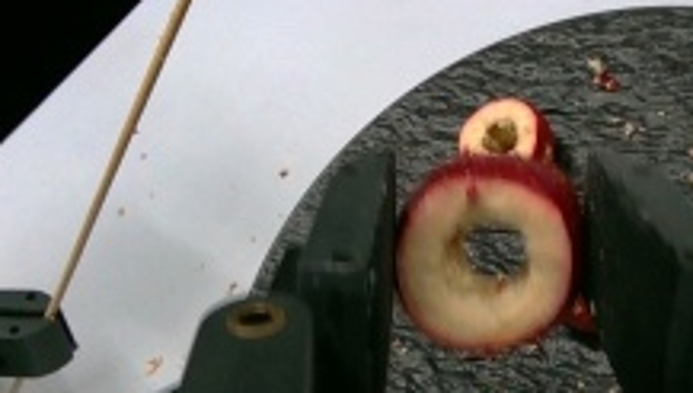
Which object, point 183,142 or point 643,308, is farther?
point 183,142

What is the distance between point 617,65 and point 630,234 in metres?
0.145

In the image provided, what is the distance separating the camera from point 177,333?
28.6 cm

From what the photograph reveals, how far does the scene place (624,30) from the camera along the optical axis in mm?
212

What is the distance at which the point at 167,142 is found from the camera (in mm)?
374

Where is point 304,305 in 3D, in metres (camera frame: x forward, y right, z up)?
(0.075, -0.004, -0.011)

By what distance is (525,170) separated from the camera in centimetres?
10.0

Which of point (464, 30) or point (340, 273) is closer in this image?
point (340, 273)

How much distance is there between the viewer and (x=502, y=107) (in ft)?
0.690

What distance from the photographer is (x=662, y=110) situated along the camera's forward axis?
195mm

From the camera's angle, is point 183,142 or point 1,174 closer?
point 183,142

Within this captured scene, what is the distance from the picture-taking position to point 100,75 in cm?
47.1

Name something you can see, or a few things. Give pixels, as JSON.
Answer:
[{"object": "held ring", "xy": [490, 257]}]

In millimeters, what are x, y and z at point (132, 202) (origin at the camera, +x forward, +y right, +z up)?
(360, -104, -3)

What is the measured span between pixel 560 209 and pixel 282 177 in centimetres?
21.6

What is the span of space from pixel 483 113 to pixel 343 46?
137 mm

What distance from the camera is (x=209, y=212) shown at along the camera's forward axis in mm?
319

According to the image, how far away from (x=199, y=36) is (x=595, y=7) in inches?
9.90
